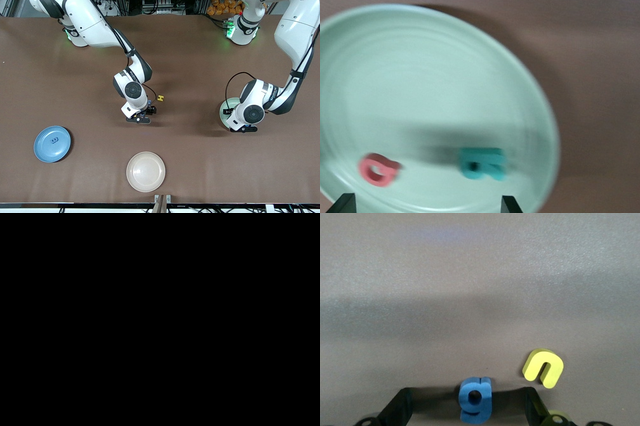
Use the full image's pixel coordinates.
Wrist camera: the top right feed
The picture puts the teal letter located at x=482, y=163 at a depth of 18.3 cm.
In the real world, the longest dimension of the teal letter located at x=482, y=163 is about 3.6 cm.
Between the pale green plate located at x=398, y=73 and the red letter located at x=379, y=170, the greater distance from the camera belongs to the red letter.
